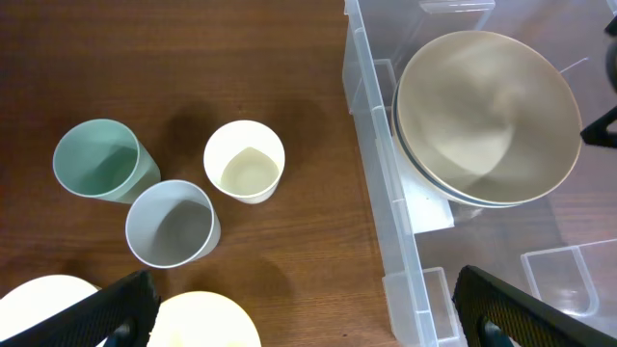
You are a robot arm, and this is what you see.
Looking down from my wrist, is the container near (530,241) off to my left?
No

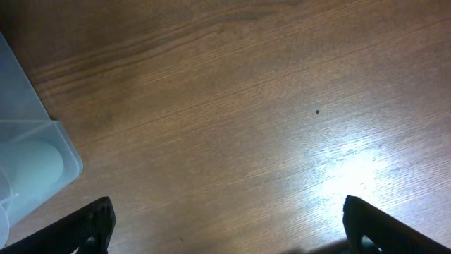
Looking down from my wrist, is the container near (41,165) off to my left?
Yes

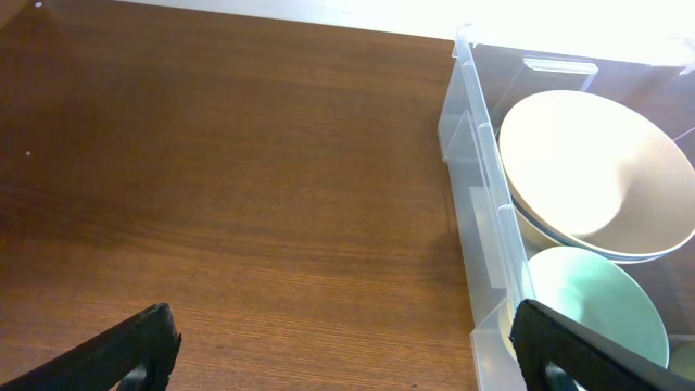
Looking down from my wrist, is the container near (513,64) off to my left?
No

